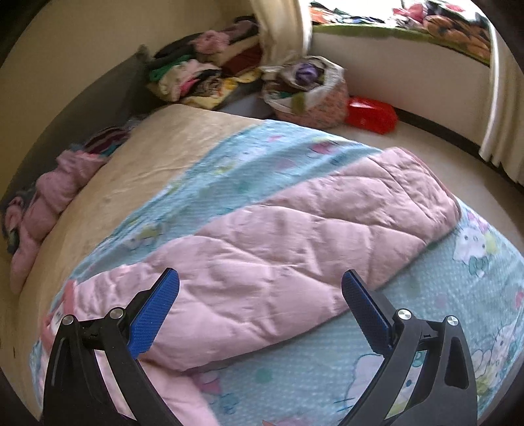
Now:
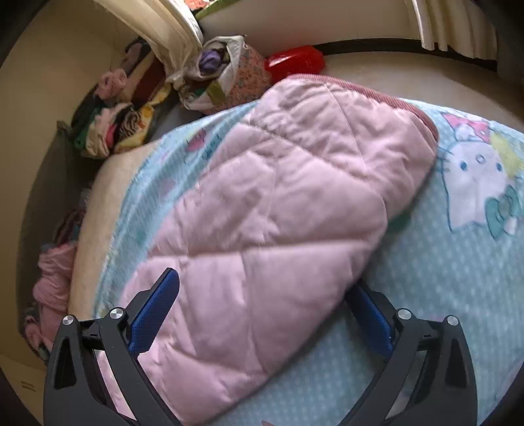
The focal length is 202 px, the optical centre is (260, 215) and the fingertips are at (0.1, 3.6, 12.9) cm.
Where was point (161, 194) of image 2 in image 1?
[279, 166]
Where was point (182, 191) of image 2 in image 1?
[308, 174]
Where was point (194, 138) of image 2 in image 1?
[320, 143]
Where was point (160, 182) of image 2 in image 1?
[279, 157]
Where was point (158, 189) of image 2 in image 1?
[276, 161]
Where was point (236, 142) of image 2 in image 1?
[370, 169]
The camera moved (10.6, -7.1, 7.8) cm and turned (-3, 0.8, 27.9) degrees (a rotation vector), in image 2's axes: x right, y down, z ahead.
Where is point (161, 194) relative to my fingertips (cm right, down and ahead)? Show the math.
Match in image 1: (279, 166)
Lens distortion: too large to triangulate
Estimated depth ≈ 22.6 cm
Right of the camera ≈ -12.2 cm
Down from the camera ≈ -2.6 cm
From the fingertips = (right, down, depth) − fingertips = (-12.2, -2.6, 22.6) − (0.1, 3.6, 12.9) = (-12.3, -6.2, 9.7) cm
Would the fingertips close on that exact spot? no
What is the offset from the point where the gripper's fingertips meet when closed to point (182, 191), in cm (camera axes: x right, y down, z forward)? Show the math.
Match in image 1: (308, 174)
Lens distortion: small
Without the rotation = (308, 174) rotated by (3, -0.8, -27.9) degrees = (278, 146)
Shift in x = 278 − 182 = 96 px
Pixels from centre = 278 − 260 = 18 px
Depth = (focal length × move right − pixels from centre × move ahead) / shift = (202 × 10.6 − 18 × 7.8) / 96 = (2141.2 − 140.4) / 96 = 2000.8 / 96 = 20.8 cm
Right of the camera ≈ -8.6 cm
Down from the camera ≈ -2.6 cm
From the fingertips = (right, down, depth) − fingertips = (-8.6, -2.6, 20.8) − (0.1, 3.6, 12.9) = (-8.7, -6.2, 7.9) cm
Would the fingertips close on that exact spot? no
